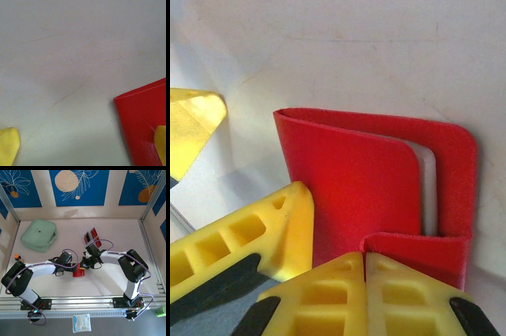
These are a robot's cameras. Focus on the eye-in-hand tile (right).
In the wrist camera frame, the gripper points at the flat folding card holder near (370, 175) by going up.
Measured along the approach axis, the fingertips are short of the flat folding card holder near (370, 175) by 1.1 cm.
